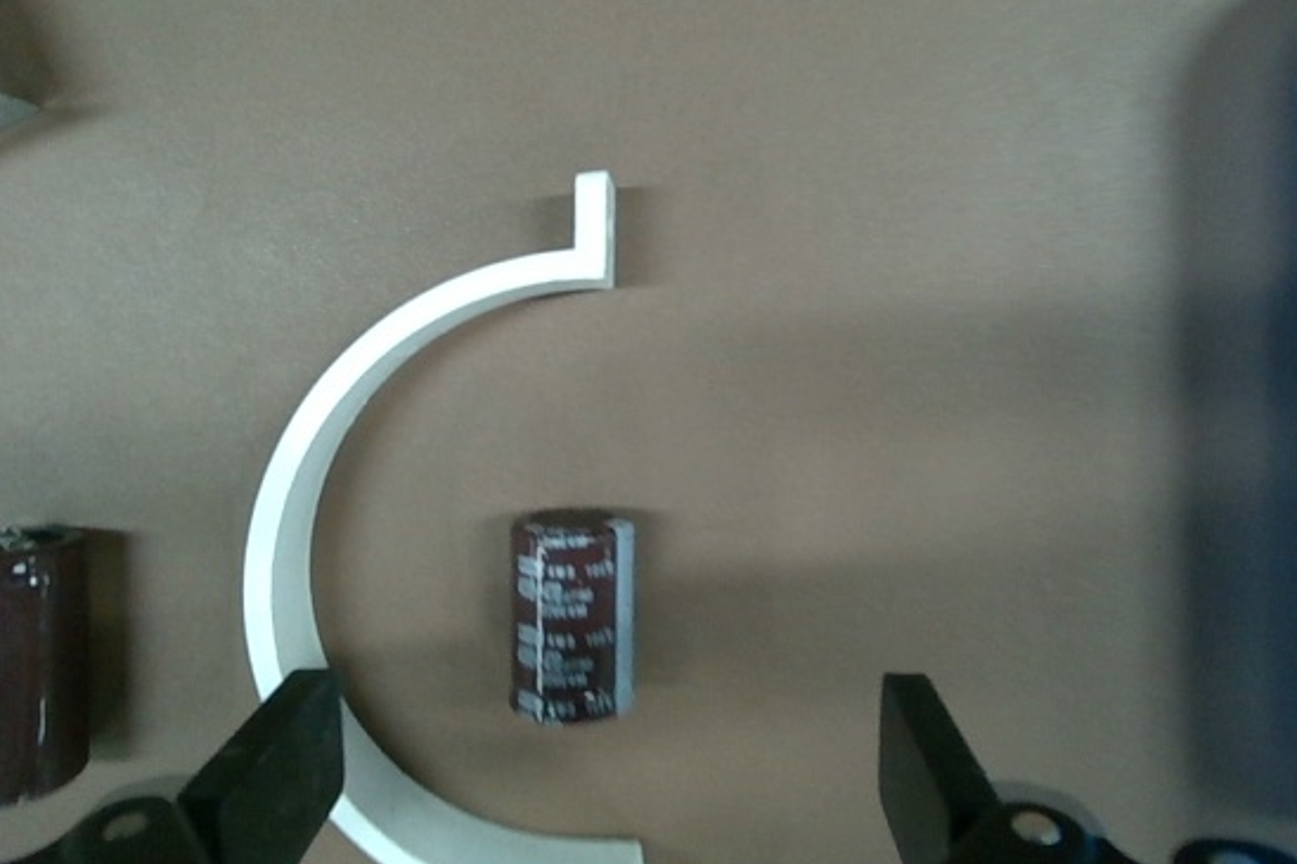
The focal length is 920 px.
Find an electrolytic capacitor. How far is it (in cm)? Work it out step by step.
Position in the image: (576, 611)
Opposite edges: (512, 617), (633, 617)
Apparent span = 633 - 512 = 121 px
Physical span ≈ 2.8 cm
Depth = focal length × physical span / apparent span = 920 × 2.8 / 121 = 21.3 cm
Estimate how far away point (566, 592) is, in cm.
21.1
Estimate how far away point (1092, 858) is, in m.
0.100
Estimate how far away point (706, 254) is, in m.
0.235
